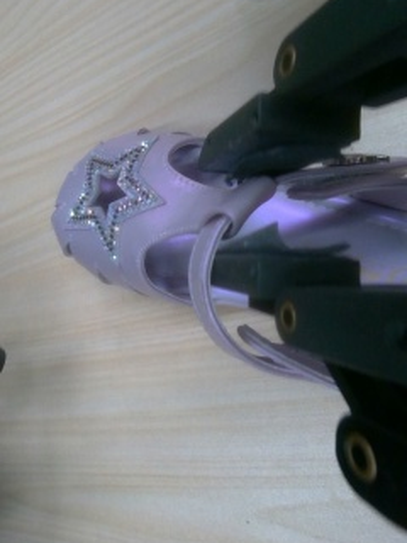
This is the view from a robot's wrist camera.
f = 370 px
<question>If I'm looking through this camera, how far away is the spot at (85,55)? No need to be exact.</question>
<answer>The camera is 20 centimetres from the spot at (85,55).</answer>
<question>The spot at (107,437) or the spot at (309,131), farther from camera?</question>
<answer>The more distant is the spot at (107,437).</answer>
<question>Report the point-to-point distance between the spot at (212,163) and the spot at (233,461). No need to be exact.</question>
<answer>Around 13 centimetres.</answer>
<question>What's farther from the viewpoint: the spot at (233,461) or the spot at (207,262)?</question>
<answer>The spot at (233,461) is deeper.</answer>
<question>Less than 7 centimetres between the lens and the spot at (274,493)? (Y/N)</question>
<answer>N</answer>
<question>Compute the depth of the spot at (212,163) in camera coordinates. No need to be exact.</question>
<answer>That's 9 centimetres.</answer>
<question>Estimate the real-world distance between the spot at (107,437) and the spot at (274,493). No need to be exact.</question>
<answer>Best guess: 8 centimetres.</answer>
